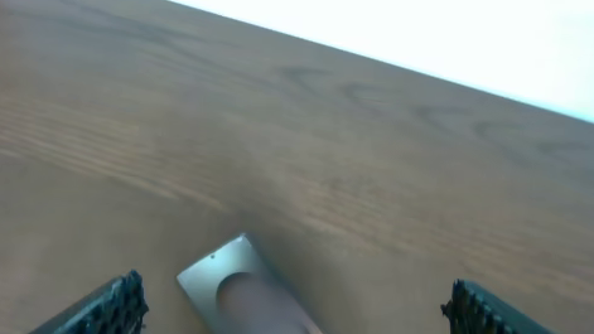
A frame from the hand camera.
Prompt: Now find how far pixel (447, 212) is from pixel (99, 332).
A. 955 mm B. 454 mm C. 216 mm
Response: B

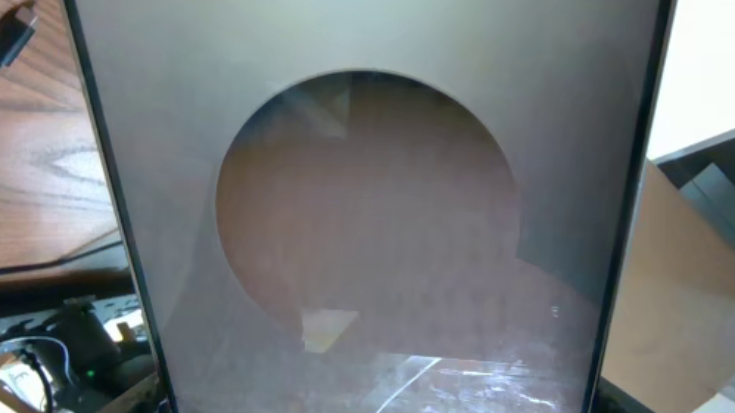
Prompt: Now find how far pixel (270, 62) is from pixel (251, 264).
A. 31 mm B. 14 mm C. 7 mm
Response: A

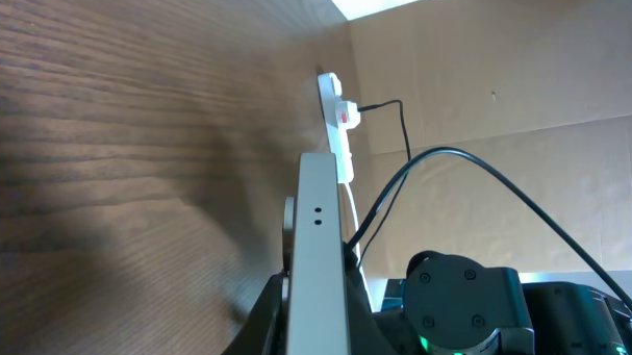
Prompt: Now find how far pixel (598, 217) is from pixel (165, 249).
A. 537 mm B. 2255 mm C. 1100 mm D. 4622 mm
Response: C

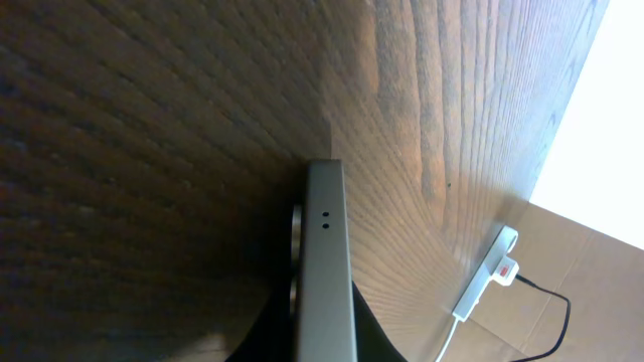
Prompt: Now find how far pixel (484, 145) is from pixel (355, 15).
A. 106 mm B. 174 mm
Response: B

